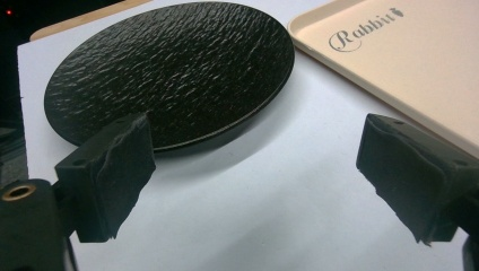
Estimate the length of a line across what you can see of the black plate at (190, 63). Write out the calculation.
Physical size: about 20.0 cm
Opposite edges: (45, 111), (291, 44)
Size in pixels = sqrt((291 - 45)^2 + (111 - 44)^2) = 255 px
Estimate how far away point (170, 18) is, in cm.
26.6
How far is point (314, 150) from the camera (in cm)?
15.6
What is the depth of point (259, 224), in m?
0.13
